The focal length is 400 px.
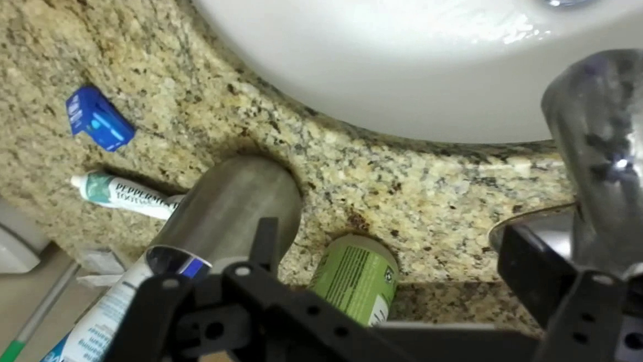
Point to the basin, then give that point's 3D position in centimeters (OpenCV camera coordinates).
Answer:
[405,80], at (5.0, -6.0, 24.2)

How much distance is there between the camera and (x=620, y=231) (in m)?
0.160

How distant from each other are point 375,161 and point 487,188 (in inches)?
2.91

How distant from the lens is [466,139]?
0.822 feet

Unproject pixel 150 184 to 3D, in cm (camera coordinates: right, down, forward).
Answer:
(-17.3, 0.4, 40.8)

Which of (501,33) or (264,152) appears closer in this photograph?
(501,33)

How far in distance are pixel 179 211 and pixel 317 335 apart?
0.725 feet

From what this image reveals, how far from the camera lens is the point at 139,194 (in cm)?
38.8

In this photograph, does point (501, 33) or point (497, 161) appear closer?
point (501, 33)

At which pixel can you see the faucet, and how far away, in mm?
[615,157], 141 mm

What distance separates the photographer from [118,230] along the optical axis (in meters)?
0.509

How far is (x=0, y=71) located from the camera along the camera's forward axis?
377 mm

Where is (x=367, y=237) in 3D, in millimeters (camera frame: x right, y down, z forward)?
(39, 47, 338)

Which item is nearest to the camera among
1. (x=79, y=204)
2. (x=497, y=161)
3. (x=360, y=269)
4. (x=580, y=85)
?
(x=580, y=85)

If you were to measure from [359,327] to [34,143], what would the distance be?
1.599ft

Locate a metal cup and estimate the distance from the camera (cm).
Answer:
[240,208], 27.2 cm

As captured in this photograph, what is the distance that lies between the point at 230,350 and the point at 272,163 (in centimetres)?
20.5

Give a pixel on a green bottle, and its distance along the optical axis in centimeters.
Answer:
(356, 279), 30.4 centimeters

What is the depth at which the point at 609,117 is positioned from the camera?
13.7 cm

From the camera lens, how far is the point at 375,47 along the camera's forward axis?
0.774ft

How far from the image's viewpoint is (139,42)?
28.7 centimetres
